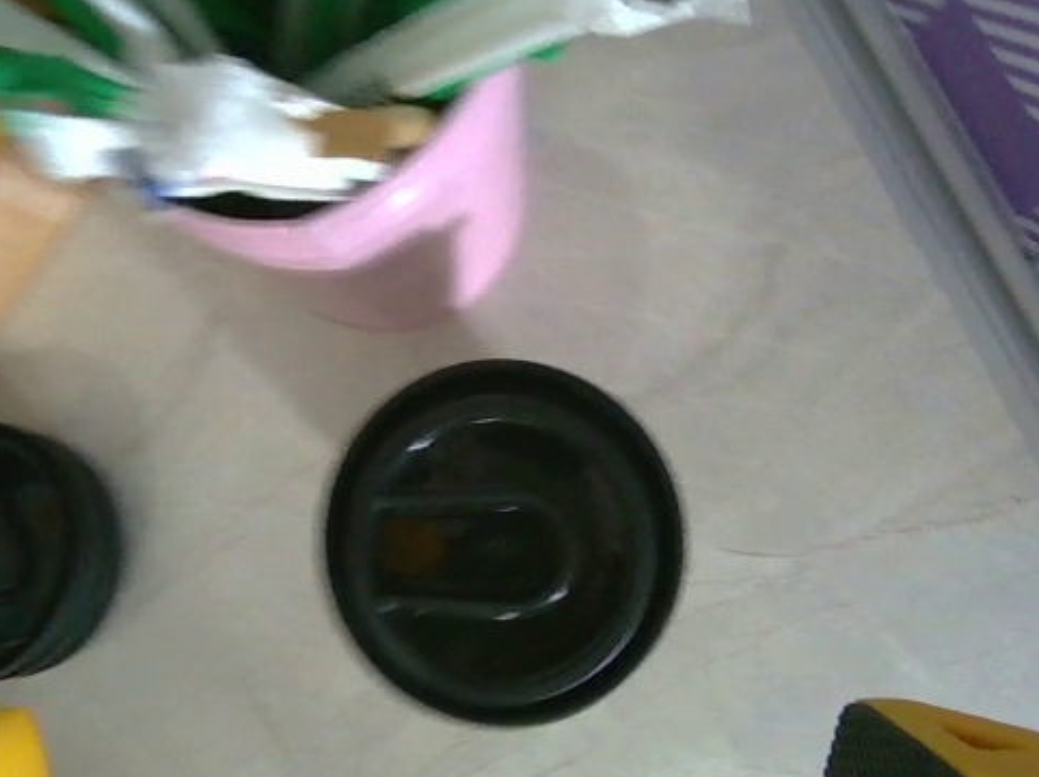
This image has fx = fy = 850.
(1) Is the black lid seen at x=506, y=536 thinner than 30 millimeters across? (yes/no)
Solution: no
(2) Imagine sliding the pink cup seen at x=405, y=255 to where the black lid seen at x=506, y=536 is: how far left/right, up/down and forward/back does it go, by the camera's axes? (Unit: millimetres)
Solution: right 24, down 68, back 18
